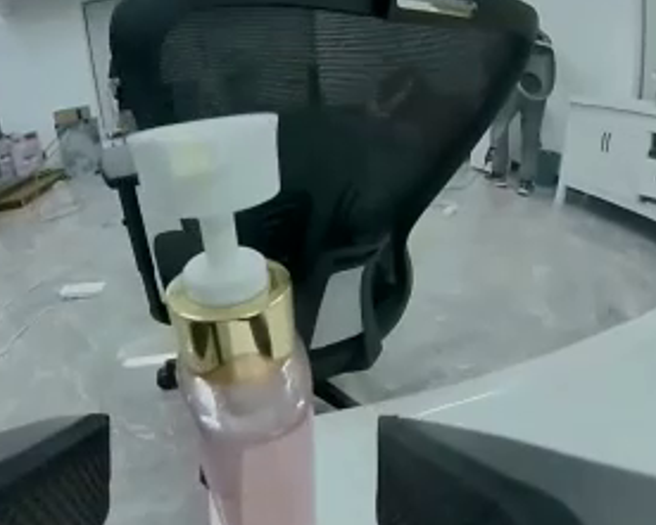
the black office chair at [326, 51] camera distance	0.283 meters
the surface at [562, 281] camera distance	1.580 meters
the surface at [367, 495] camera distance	0.235 meters
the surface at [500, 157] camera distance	2.760 meters
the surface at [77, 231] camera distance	2.176 meters
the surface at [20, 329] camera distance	1.172 meters
